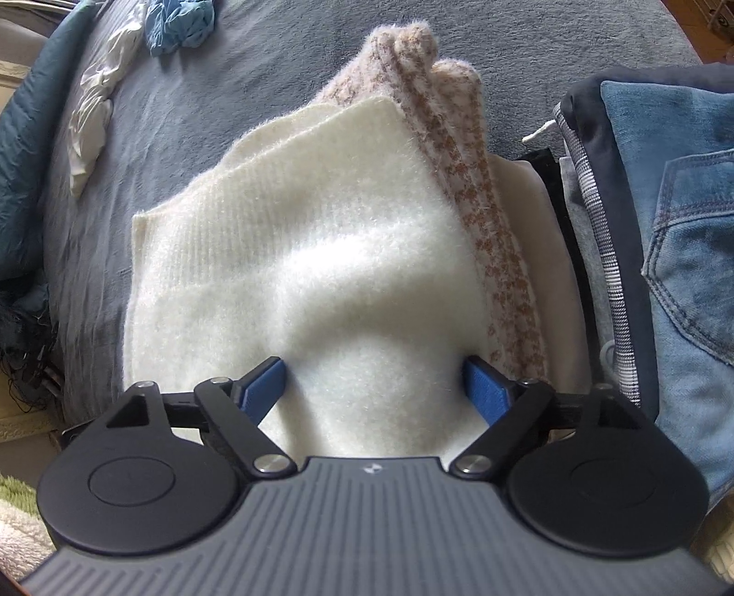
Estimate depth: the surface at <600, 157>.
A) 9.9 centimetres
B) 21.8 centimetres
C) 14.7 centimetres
C) 14.7 centimetres
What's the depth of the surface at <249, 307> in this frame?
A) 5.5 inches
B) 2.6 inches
A) 5.5 inches
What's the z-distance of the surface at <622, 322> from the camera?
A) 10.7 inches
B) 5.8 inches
B) 5.8 inches
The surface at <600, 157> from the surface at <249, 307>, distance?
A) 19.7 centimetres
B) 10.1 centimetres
A) 19.7 centimetres
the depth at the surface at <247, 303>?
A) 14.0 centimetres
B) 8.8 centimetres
A) 14.0 centimetres
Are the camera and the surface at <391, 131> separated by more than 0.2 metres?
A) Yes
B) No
B) No
